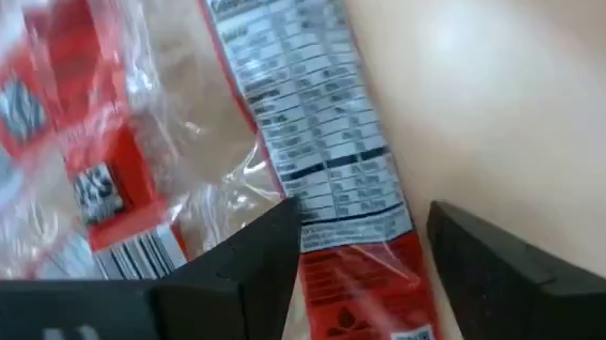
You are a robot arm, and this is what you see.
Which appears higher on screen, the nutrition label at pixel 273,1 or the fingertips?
The nutrition label at pixel 273,1.

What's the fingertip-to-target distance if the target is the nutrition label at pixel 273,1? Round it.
3 in.

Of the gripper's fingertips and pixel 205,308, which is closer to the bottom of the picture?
Pixel 205,308.

